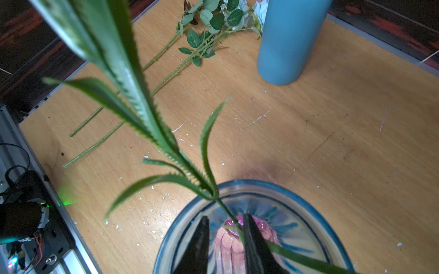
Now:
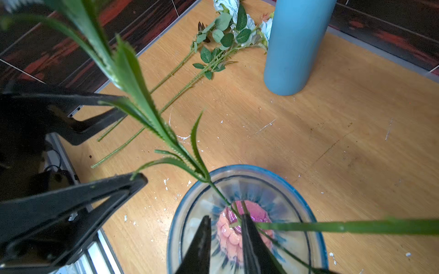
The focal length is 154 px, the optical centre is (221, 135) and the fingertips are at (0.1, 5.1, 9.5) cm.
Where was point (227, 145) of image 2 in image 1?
[218, 139]
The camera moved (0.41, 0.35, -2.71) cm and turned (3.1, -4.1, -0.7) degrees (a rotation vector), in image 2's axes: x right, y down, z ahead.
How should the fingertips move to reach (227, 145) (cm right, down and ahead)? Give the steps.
In image 1: (218, 139)
Lens distortion: small
With the camera's turn undone = (218, 139) rotated by (-3.1, 4.1, 0.7) degrees = (229, 147)
Parallax in x = 229 - 227 = 2 px, too small to triangulate
Depth ≈ 34.9 cm
Right of the camera ≈ 1.2 cm
Down from the camera ≈ 2.0 cm
From the fingertips = (right, down, depth) - fingertips = (1.2, 2.0, 34.9) - (0.1, 5.1, 9.5) = (1.1, -3.1, 25.4) cm
Is that point where the fingertips would close? no
